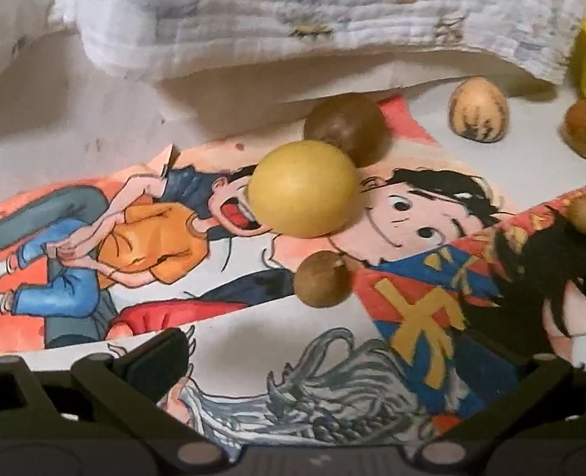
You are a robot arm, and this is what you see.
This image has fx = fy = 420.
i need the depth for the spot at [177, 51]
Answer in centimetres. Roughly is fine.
19 centimetres

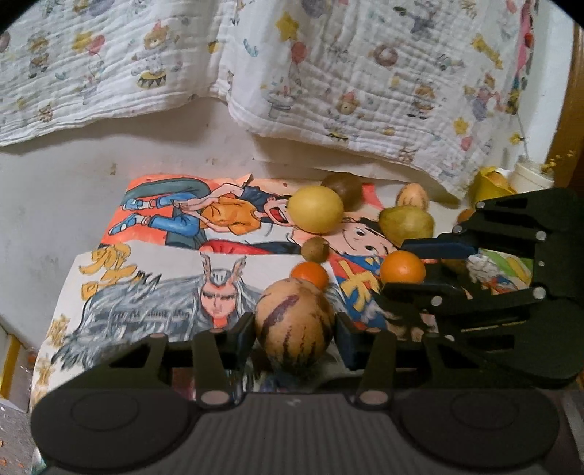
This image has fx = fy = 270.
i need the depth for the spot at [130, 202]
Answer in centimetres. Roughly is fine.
28 centimetres

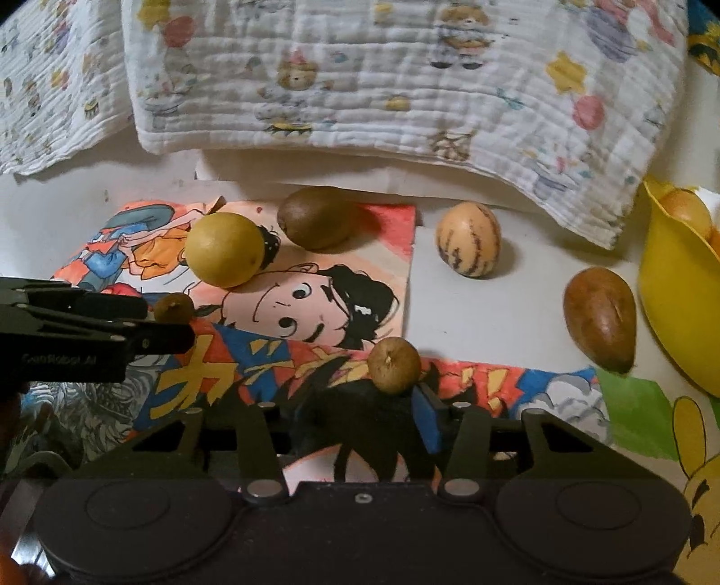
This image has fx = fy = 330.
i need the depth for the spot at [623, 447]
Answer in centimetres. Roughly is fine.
14 centimetres

